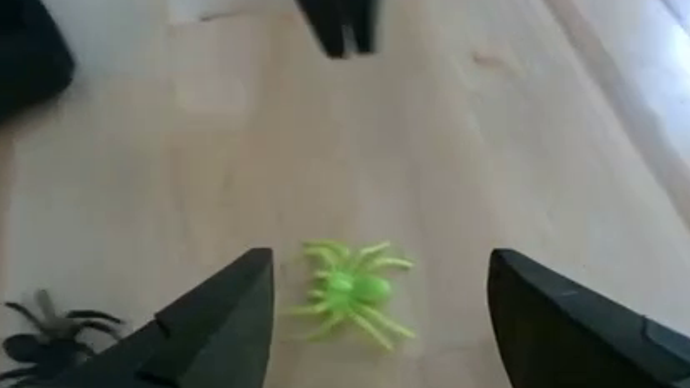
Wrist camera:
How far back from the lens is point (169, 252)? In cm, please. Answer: 13.7 cm, roughly.
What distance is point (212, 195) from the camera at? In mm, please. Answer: 146 mm from the camera.
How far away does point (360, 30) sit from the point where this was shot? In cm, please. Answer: It's 10.5 cm away.
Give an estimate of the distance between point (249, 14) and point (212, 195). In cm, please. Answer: My estimate is 7.1 cm.
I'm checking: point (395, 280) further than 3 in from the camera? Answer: Yes.
